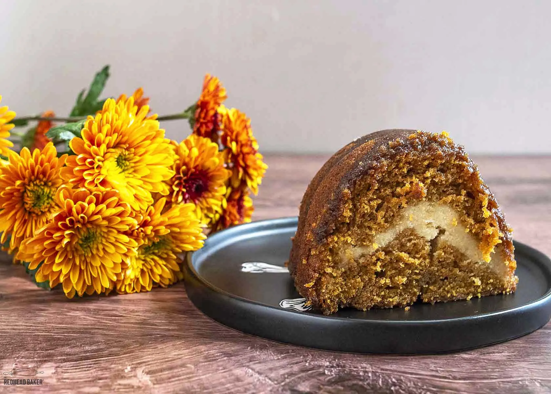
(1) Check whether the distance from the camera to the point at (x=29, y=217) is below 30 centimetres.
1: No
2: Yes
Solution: 1: No
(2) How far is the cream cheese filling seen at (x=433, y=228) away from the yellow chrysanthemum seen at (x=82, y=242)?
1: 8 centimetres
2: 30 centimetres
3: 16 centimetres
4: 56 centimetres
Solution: 3: 16 centimetres
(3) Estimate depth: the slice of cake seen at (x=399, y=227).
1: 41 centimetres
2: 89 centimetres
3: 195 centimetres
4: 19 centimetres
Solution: 1: 41 centimetres
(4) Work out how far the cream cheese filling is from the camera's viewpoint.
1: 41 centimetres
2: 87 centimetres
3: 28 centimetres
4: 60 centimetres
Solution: 1: 41 centimetres
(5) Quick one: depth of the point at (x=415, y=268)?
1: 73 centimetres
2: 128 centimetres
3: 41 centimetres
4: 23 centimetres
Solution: 3: 41 centimetres
